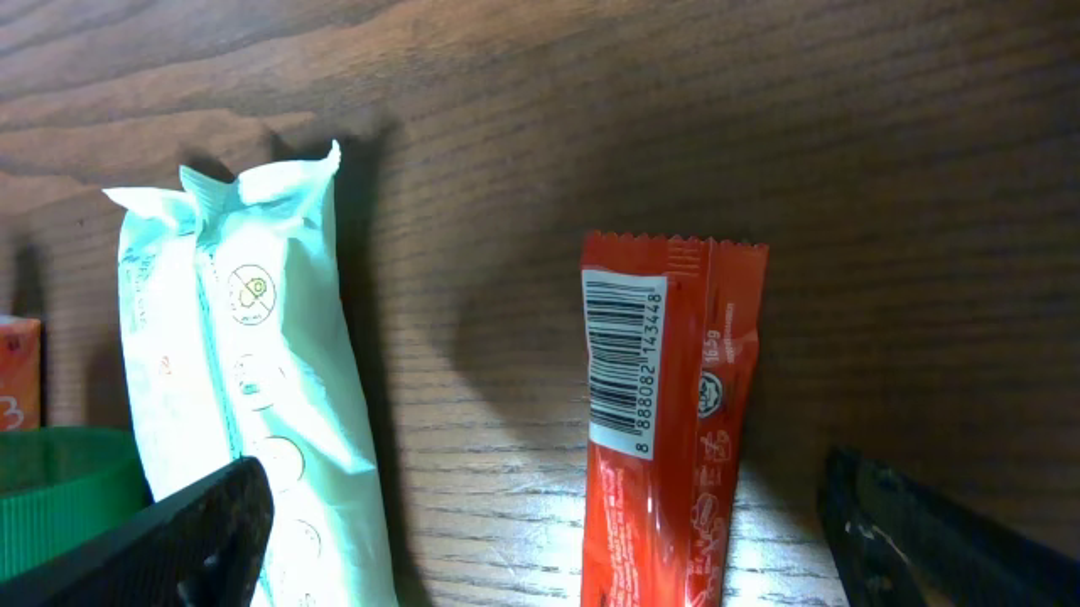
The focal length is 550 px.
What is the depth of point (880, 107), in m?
0.091
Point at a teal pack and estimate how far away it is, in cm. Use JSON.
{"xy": [238, 351], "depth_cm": 11.7}
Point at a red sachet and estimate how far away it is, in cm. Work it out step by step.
Pixel: (672, 287)
Endpoints: (591, 419), (739, 428)
Size in pixels = √((739 - 591)² + (428 - 419)²) = 148 px
Actual size ≈ 2.6 cm
Distance = focal length × actual size / size in pixels = 550 × 2.6 / 148 = 9.7 cm
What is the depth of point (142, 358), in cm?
14.0
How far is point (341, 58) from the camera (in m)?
0.139
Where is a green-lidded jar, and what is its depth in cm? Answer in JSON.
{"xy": [73, 486], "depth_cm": 14.6}
